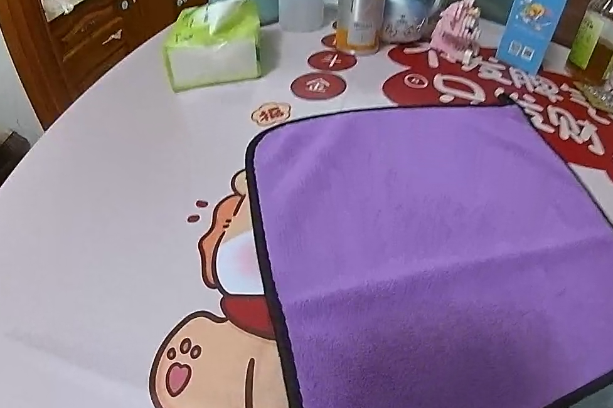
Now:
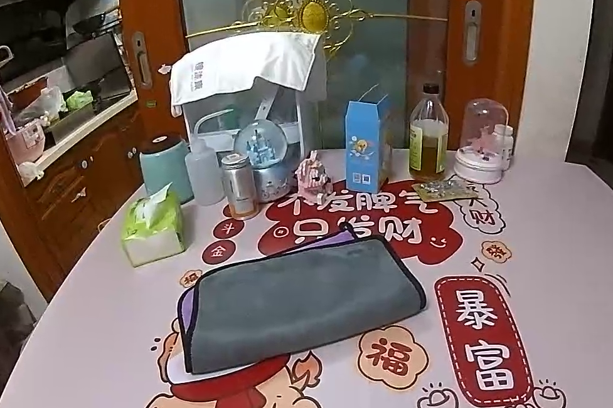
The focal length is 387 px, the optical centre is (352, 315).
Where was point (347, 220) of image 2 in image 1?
[508, 94]
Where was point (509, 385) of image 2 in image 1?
out of view
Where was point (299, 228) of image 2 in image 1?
[442, 83]
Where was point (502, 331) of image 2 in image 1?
out of view
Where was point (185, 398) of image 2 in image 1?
[248, 328]
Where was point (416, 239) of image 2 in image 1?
[598, 149]
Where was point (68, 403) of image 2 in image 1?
[29, 308]
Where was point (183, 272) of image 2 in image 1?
[258, 104]
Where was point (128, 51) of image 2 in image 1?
out of view
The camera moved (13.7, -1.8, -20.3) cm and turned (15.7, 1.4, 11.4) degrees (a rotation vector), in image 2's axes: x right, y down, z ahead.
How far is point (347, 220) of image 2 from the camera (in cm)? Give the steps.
Same point in image 1: (508, 94)
Lens distortion: too large to triangulate
Depth ≈ 64.6 cm
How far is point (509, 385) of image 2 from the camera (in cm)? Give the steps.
Same point in image 1: out of view, so can't triangulate
Depth ≈ 41.2 cm
